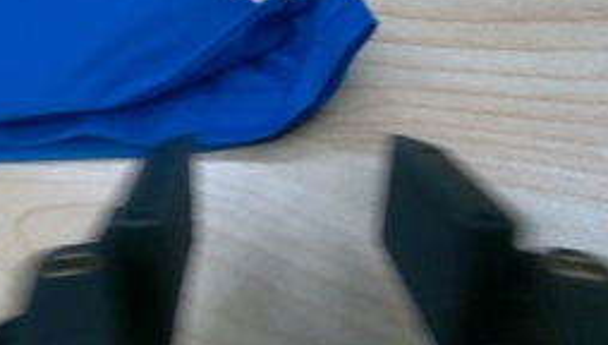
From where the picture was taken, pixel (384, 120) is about 6 inches away.
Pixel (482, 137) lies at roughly 5 inches from the camera.
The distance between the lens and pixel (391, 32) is 6 inches.
